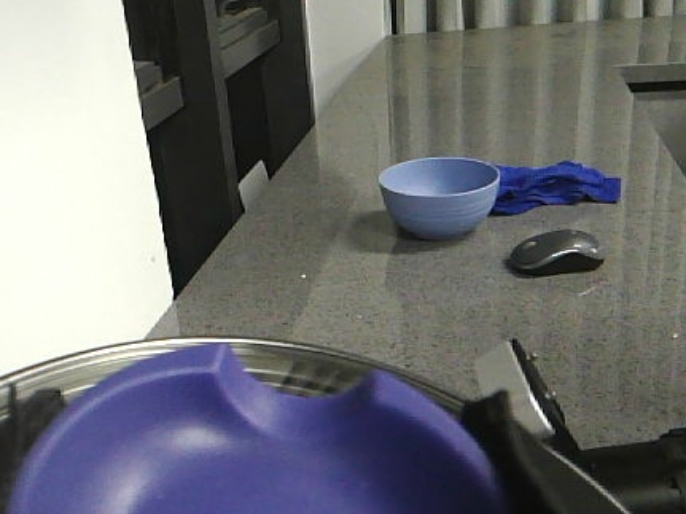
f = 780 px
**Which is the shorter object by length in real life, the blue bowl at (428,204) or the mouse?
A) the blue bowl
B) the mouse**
B

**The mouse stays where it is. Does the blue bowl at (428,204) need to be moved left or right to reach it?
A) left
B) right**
B

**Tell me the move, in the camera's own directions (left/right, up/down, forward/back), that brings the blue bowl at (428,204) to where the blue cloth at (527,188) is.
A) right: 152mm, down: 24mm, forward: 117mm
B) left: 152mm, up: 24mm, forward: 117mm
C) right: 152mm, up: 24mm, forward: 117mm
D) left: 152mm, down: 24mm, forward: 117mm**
C

